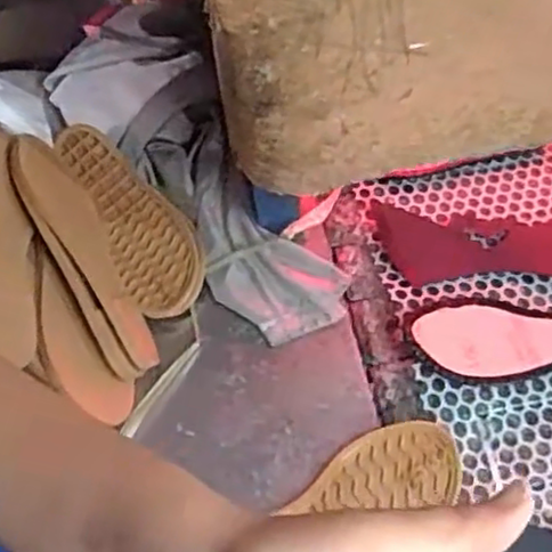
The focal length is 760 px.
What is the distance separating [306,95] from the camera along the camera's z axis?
0.543 meters

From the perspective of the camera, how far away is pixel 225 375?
0.660m

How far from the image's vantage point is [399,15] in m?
0.505

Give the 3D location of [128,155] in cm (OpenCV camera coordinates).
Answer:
(-15.0, -12.3, 76.7)

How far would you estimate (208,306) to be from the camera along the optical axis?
0.690m

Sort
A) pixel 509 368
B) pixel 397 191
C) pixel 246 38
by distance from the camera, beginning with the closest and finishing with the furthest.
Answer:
pixel 246 38 → pixel 509 368 → pixel 397 191

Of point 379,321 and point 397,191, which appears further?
point 397,191

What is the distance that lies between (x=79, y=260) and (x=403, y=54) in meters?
0.300

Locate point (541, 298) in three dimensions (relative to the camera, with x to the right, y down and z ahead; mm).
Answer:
(246, 20, 707)

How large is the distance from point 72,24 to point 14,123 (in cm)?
54.4

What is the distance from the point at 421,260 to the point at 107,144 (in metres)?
0.331

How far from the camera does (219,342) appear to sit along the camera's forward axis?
0.673m

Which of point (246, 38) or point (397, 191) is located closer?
point (246, 38)

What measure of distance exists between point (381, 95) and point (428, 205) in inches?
9.39

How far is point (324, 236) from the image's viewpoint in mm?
746

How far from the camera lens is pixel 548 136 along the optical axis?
62.4 centimetres

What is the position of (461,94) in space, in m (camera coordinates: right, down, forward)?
(0.141, -0.139, 0.571)

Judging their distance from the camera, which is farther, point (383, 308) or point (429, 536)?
point (383, 308)

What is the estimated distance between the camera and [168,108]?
742 millimetres

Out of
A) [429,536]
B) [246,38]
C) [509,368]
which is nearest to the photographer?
[429,536]

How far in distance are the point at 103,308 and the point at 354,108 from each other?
0.840ft

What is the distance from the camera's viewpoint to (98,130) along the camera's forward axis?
75.9 cm

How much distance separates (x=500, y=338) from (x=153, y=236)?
32.5 centimetres
